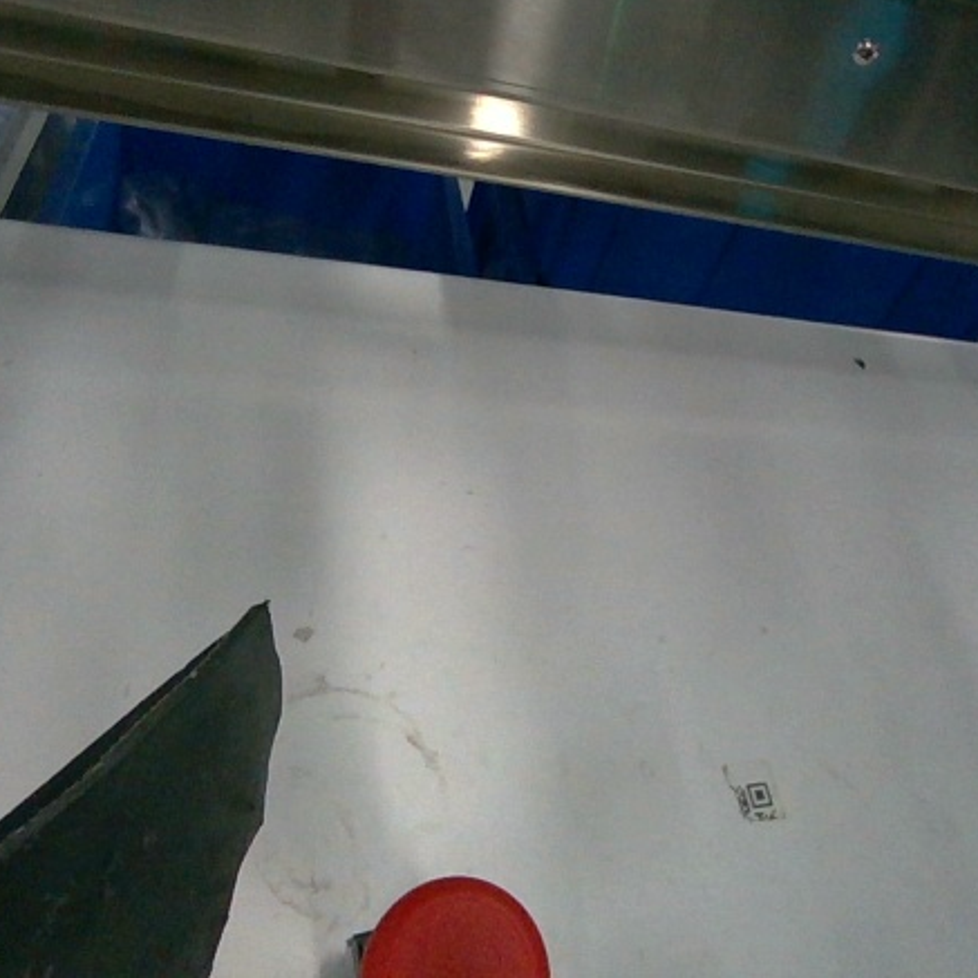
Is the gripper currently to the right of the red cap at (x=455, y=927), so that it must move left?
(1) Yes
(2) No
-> 1
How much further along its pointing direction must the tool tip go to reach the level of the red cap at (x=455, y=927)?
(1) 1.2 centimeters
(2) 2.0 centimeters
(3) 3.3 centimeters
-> 3
